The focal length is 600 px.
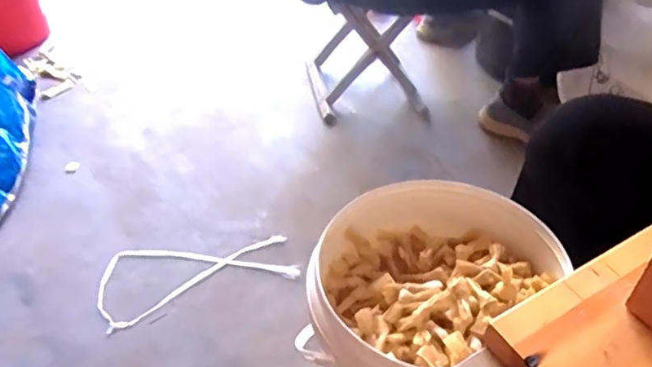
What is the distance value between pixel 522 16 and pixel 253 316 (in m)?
0.863

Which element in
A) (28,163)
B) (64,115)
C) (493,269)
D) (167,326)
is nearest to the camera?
(493,269)

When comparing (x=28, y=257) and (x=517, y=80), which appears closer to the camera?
(x=28, y=257)

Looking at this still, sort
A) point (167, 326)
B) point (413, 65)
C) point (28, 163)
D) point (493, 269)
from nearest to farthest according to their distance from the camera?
1. point (493, 269)
2. point (167, 326)
3. point (28, 163)
4. point (413, 65)

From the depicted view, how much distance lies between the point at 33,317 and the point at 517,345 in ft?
2.885

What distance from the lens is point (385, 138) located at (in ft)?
4.682

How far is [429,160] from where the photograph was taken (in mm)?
1341

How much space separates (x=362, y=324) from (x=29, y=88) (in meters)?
1.083

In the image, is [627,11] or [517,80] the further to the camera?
[517,80]

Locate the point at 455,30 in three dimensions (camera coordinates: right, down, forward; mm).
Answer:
(357, -415, 1654)

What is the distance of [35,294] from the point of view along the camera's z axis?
106.9 cm

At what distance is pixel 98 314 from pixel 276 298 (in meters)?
0.302

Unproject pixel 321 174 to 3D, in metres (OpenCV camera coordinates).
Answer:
(-0.007, -0.017, 1.322)

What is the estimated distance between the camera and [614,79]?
51.49 inches

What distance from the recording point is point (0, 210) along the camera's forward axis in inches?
46.68

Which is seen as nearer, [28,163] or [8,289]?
[8,289]

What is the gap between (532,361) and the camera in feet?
1.370

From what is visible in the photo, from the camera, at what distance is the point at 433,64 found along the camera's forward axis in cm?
171.8

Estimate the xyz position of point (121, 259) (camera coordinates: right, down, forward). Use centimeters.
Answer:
(-37.4, 14.3, 113.1)

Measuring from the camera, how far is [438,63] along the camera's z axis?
1728 millimetres

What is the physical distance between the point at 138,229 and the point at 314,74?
0.678m

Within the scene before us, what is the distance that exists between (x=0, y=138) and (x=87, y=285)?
1.260 feet

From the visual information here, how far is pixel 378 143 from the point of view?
141.0 centimetres
